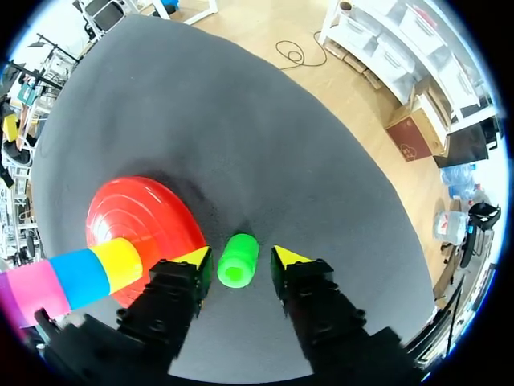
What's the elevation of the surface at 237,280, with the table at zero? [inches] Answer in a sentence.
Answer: Its height is 2.0 inches.
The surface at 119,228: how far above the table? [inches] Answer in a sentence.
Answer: It's 0.9 inches up.
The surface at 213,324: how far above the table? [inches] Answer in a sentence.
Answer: It's 0.0 inches up.
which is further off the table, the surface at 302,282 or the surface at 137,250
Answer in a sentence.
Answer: The surface at 302,282 is higher.
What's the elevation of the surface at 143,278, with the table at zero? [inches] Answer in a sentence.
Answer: It's 0.9 inches up.
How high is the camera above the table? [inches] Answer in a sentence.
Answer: It's 5.6 inches up.
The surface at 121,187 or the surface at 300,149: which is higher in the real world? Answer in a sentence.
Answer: It's the surface at 121,187.
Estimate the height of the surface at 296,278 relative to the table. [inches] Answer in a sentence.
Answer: Its height is 2.7 inches.
